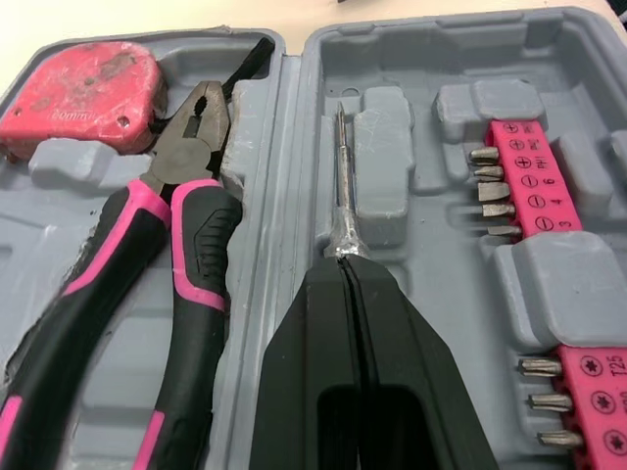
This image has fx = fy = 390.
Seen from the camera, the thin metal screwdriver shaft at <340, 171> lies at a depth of 124 millimeters.
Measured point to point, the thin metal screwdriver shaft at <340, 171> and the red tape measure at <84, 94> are 115 millimeters apart.
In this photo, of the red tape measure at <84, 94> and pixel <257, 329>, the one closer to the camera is pixel <257, 329>.
